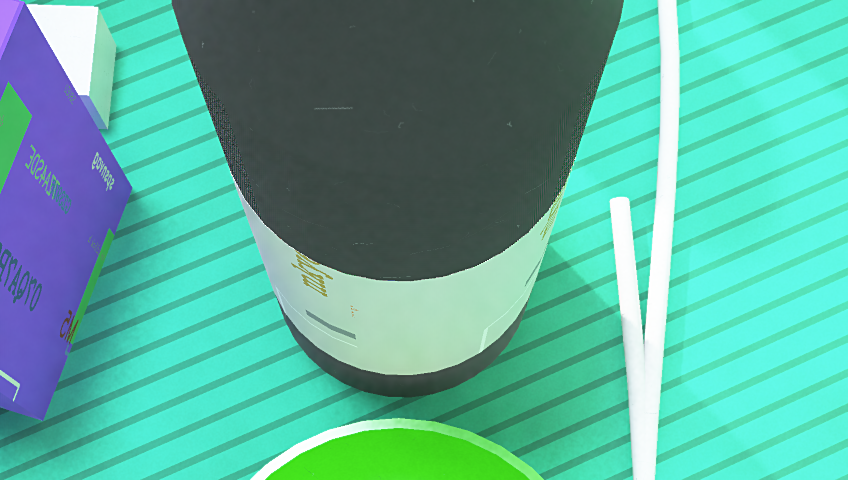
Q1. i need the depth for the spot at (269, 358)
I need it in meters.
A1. 0.494

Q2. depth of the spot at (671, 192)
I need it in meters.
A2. 0.505

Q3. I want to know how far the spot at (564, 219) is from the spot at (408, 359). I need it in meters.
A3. 0.105

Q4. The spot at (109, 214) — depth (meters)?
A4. 0.492

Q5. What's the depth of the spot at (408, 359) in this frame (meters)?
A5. 0.429

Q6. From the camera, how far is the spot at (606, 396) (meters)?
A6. 0.491

